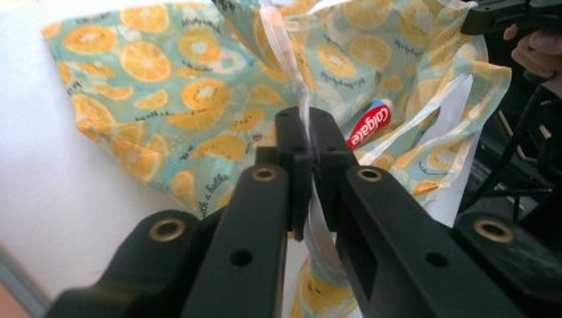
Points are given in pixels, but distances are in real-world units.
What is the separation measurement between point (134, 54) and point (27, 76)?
9.4 cm

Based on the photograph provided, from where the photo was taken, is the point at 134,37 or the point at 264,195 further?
the point at 134,37

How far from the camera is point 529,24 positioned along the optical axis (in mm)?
248

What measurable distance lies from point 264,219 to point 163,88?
255 millimetres

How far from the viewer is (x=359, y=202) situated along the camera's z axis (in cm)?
7.2

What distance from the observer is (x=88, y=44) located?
0.28 metres

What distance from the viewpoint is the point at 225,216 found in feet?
0.21

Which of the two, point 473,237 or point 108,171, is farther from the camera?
point 108,171

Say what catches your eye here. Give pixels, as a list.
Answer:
- red-and-white toothpaste tube [367,125]

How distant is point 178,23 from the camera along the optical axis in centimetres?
32.1

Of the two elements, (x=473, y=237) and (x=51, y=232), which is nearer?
(x=473, y=237)

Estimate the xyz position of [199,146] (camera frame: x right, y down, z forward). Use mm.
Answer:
(-72, -11, 253)

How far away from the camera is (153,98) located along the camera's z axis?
0.27 m

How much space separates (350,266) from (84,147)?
0.25 meters

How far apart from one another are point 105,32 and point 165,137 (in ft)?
0.46

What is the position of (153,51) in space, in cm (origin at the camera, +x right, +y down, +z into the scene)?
(-13.4, -11.3, 29.8)

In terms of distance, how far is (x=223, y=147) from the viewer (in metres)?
0.26

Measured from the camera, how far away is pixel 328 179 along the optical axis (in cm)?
9.0
